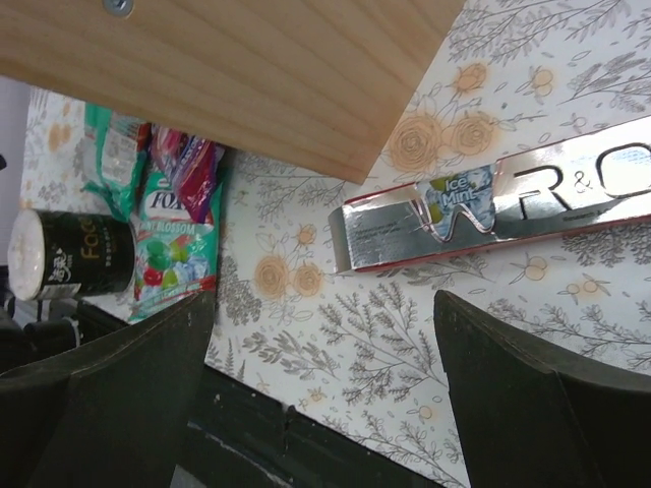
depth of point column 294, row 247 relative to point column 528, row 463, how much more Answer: 27.4 cm
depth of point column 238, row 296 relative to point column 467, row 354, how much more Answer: 27.8 cm
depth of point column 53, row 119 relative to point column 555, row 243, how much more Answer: 39.6 cm
